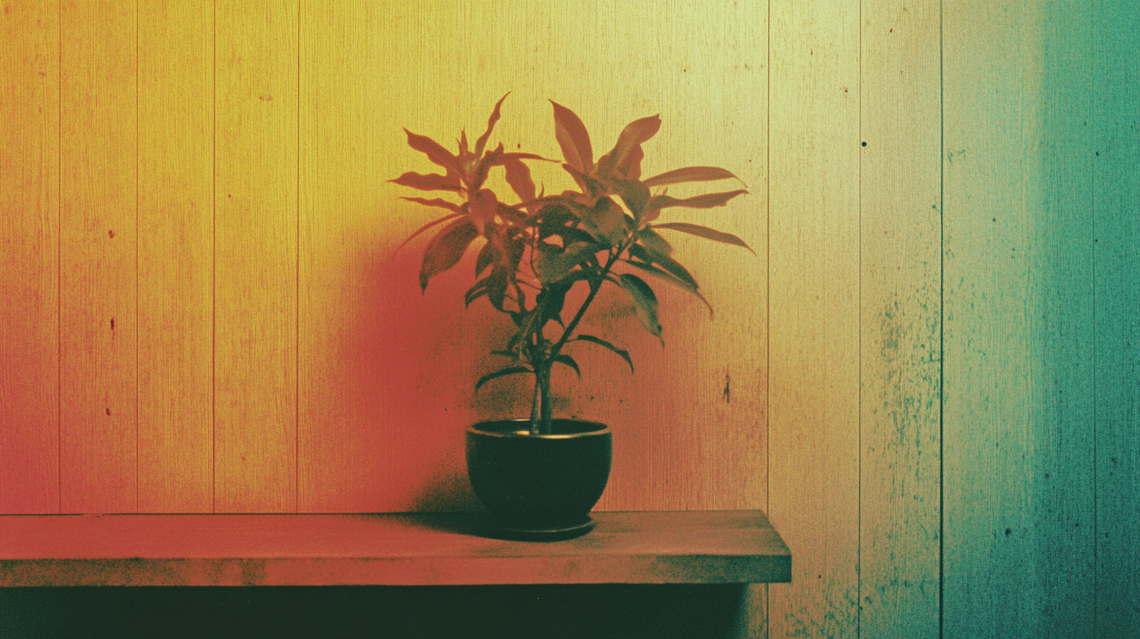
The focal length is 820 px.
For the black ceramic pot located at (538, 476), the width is 143 millimetres.
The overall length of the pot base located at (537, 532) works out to 116 millimetres.
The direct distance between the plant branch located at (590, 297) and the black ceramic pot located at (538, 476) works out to 192 millimetres.
